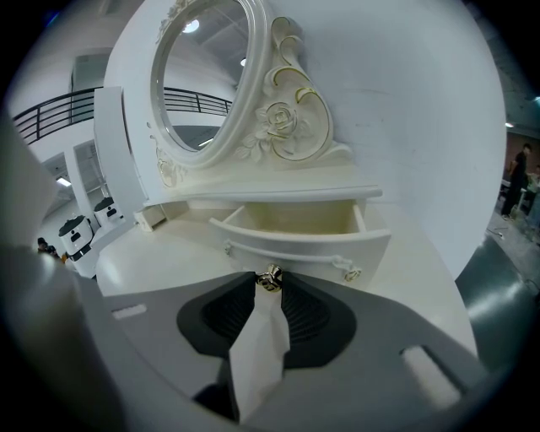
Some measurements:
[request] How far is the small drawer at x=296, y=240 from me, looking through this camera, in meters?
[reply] Approximately 0.100 m.
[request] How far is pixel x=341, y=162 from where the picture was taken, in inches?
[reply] I'd say 8.2 in.
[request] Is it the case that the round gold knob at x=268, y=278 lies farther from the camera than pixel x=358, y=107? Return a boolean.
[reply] false
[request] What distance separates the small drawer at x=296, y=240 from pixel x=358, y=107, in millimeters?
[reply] Somewhere around 273 mm.
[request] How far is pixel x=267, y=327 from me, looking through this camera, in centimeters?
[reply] The camera is 9.7 cm from pixel x=267, y=327.
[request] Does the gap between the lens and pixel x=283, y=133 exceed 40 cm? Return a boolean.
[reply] false
